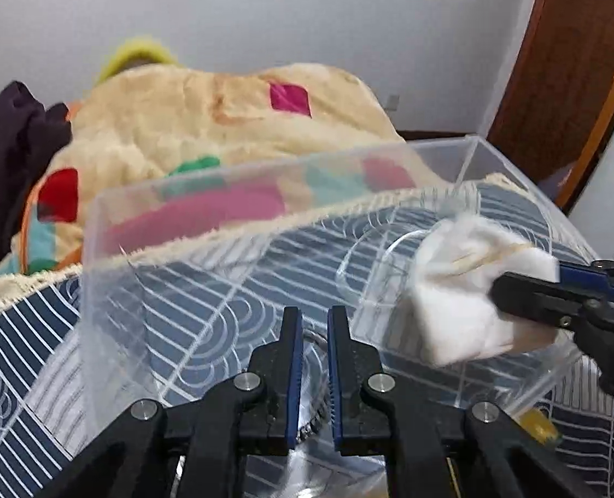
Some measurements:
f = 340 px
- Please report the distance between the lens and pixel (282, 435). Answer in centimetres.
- The depth is 6.8 cm.
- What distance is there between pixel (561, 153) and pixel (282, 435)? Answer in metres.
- That's roughly 2.126 m.
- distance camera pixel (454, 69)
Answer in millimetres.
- About 1641 mm.
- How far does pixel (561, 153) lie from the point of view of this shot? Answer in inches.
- 58.2 in.
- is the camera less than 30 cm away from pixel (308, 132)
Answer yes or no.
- No
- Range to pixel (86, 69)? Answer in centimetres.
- Roughly 97.2 cm from the viewpoint.
